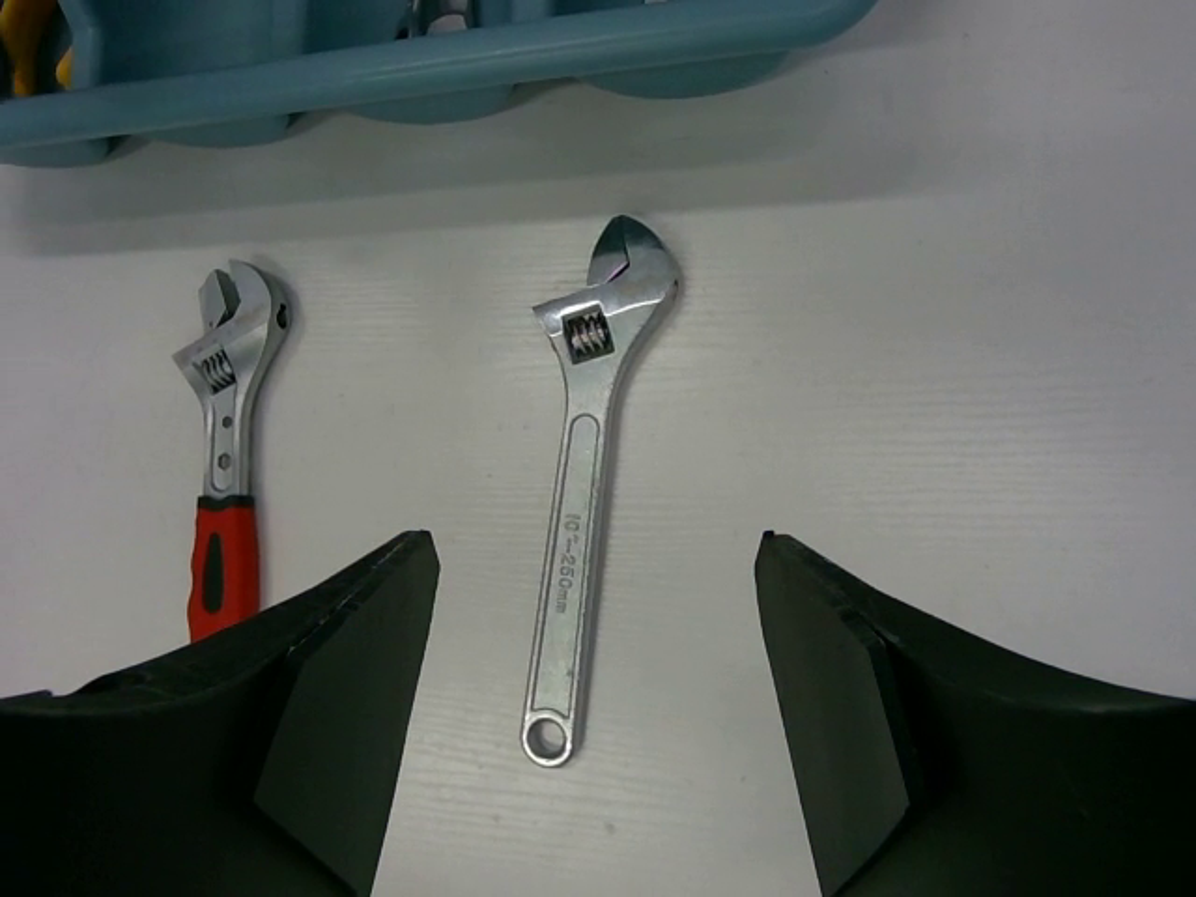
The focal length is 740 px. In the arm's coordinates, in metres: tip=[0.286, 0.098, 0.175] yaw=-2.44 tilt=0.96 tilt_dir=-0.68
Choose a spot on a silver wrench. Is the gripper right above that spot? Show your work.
Silver wrench: at (600, 326)
Going straight down, the gripper lands at: (705, 526)
Error right in the picture ≈ -0.042 m
Error up in the picture ≈ 0.088 m
Picture right, in the arm's axes = (cos(yaw), sin(yaw)) = (cos(-2.44), sin(-2.44)) = (-0.764, -0.645)
Picture up, in the arm's axes = (-sin(yaw), cos(yaw)) = (0.645, -0.764)
Move = error right · picture right + error up · picture up = -0.042 · (-0.764, -0.645) + 0.088 · (0.645, -0.764) = (0.089, -0.040) m
Goal = tip + move = (0.286, 0.098) + (0.089, -0.040) = (0.375, 0.058) m
Distance to move = √(0.089² + (-0.040)²) = 0.098 m
Lined up (within 0.02 m)? 0.098 ≥ 0.02, so no
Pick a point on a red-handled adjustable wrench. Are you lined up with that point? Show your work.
Red-handled adjustable wrench: at (243, 307)
Going straight down, the gripper lands at: (705, 526)
Error right in the picture ≈ -0.230 m
Error up in the picture ≈ 0.112 m
Picture right, in the arm's axes = (cos(yaw), sin(yaw)) = (cos(-2.44), sin(-2.44)) = (-0.764, -0.645)
Picture up, in the arm's axes = (-sin(yaw), cos(yaw)) = (0.645, -0.764)
Move = error right · picture right + error up · picture up = -0.230 · (-0.764, -0.645) + 0.112 · (0.645, -0.764) = (0.248, 0.063) m
Goal = tip + move = (0.286, 0.098) + (0.248, 0.063) = (0.534, 0.161) m
Distance to move = √(0.248² + 0.063²) = 0.256 m
Lined up (within 0.02 m)? 0.256 ≥ 0.02, so no
